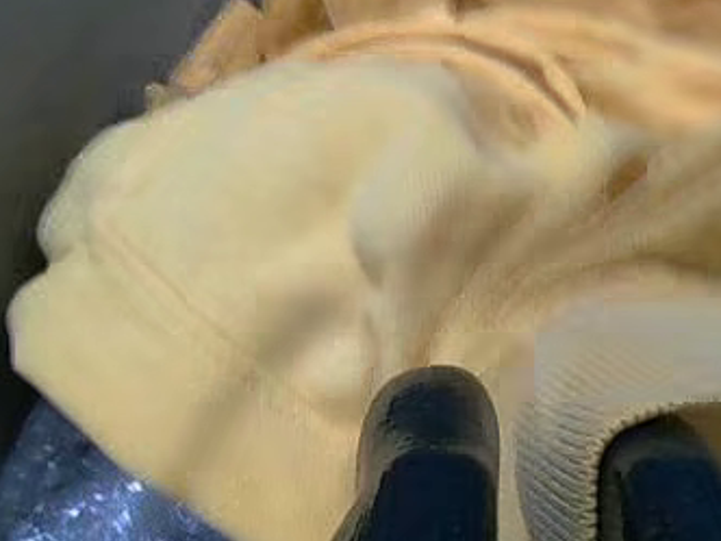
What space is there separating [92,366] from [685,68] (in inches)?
6.50

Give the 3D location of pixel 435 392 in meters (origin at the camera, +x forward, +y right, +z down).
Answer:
(0.081, 0.007, 0.011)

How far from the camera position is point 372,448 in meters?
0.081

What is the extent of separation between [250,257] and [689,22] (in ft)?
0.583

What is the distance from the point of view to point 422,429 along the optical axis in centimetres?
7.6

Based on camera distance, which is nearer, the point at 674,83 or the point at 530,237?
the point at 530,237

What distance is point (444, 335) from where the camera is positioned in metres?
0.156

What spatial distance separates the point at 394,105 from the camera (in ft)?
0.543

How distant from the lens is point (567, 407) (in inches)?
3.19

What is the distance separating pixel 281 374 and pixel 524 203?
53 mm

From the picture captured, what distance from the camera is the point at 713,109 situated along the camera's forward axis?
0.729 ft

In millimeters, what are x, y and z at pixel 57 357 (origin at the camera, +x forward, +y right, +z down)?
(178, -58, 17)

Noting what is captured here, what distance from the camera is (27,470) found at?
0.191m

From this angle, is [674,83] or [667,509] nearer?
[667,509]

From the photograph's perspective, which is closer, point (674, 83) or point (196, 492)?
point (196, 492)

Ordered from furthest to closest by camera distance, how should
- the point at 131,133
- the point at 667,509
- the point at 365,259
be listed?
the point at 131,133
the point at 365,259
the point at 667,509

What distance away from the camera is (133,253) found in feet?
0.599

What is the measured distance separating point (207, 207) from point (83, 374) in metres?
0.040

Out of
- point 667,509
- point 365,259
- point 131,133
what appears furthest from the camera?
point 131,133

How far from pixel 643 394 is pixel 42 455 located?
0.488 feet

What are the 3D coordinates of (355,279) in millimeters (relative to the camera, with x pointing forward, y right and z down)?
(155, -1, 2)

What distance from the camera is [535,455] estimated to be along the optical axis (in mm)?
82
